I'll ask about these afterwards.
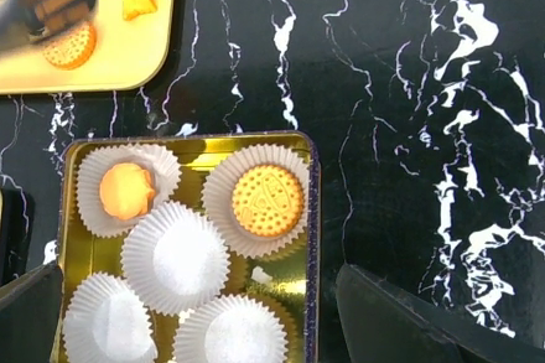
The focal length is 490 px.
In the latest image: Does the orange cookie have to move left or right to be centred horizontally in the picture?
right

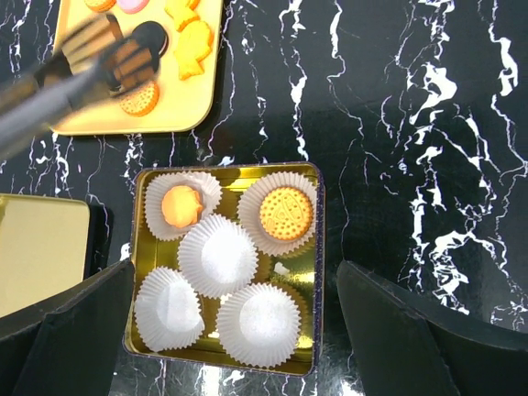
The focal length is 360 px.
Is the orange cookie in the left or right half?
left

